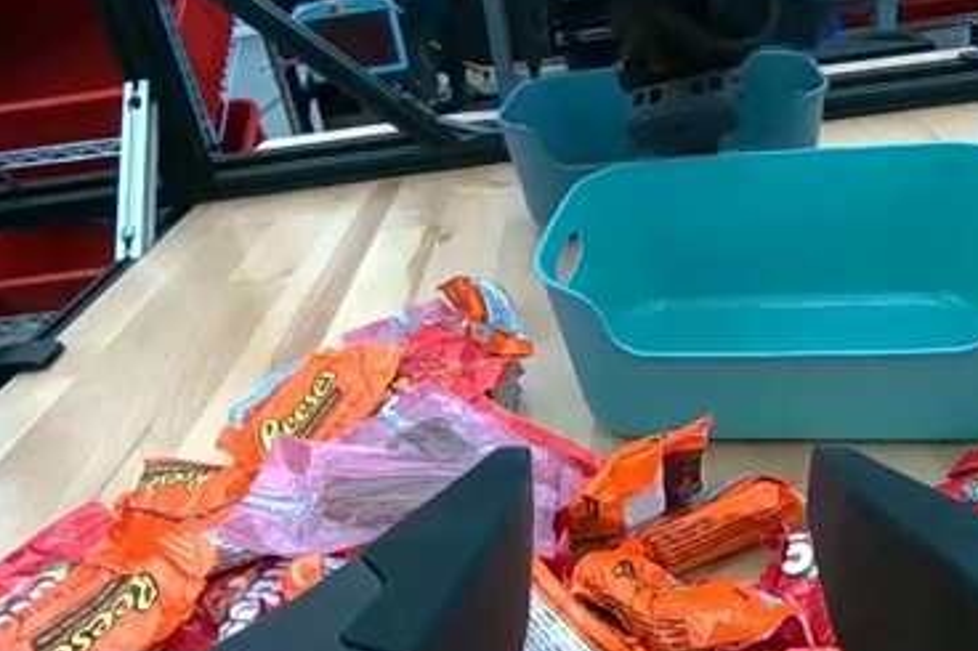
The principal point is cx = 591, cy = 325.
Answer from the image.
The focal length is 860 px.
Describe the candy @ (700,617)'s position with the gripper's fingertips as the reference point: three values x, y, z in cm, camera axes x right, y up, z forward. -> [1.9, -6.3, 13.5]
